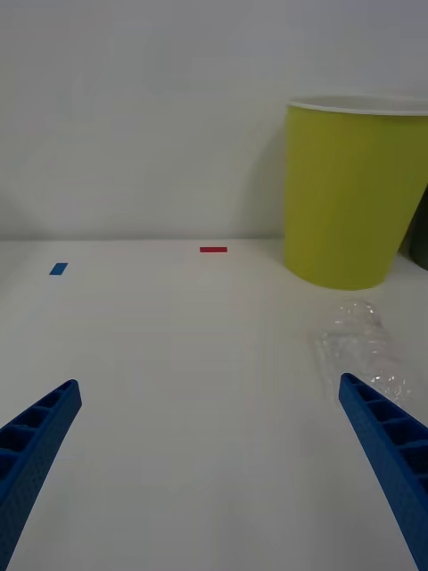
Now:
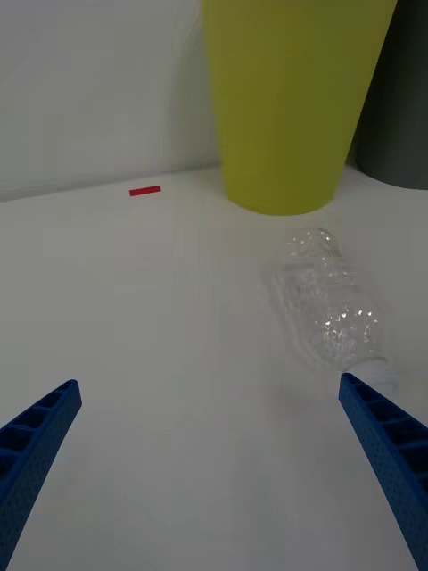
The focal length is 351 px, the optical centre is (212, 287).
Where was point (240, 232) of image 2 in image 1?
[292, 295]
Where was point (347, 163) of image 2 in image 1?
[400, 253]
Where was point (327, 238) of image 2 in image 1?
[371, 311]
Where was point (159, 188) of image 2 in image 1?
[225, 249]
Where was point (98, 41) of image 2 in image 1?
[202, 132]
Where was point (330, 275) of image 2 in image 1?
[370, 343]
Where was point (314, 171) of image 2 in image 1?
[366, 253]
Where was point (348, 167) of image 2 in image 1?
[401, 256]
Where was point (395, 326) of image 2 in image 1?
[427, 397]
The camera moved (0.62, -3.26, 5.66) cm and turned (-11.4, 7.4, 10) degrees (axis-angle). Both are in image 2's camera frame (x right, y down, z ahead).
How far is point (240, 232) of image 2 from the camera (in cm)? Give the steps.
Match in image 1: (292, 295)
Lens distortion: small
Without the rotation = (292, 295) rotated by (11.4, -7.4, -10) degrees = (241, 215)
Shift in y = 215 − 232 = -17 px
Pixels from centre = 215 − 287 = -72 px
Depth = (focal length × move down − pixels from centre × move ahead) ÷ shift = (351 × (-3.26) − (-72) × 5.66) ÷ (-17) = (-1144.26 − (-407.52)) ÷ (-17) = -736.74 ÷ (-17) = 43.3 cm
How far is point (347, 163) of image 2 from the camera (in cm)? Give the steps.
Match in image 1: (400, 253)
Lens distortion: small
Without the rotation = (400, 253) rotated by (11.4, -7.4, -10) degrees = (338, 156)
Shift in x = 338 − 347 = -9 px, too small to triangulate
Depth by eye ≈ 55.1 cm
